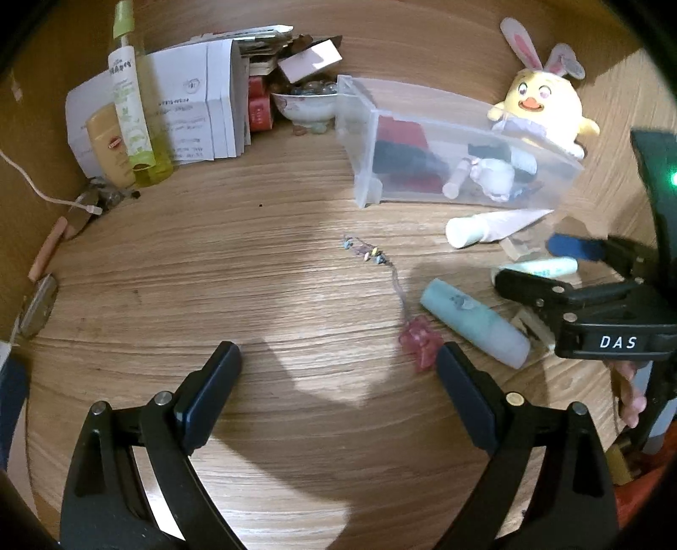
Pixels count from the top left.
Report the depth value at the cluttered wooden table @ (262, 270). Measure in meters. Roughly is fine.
0.15 m

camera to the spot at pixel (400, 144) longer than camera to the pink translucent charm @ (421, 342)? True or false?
true

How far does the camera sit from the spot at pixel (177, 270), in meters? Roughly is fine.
0.15 m

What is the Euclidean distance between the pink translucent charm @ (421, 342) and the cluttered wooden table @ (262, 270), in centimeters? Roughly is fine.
10 cm

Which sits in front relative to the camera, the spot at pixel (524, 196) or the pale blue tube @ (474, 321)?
the pale blue tube @ (474, 321)

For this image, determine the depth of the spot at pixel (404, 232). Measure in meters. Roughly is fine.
0.18 m

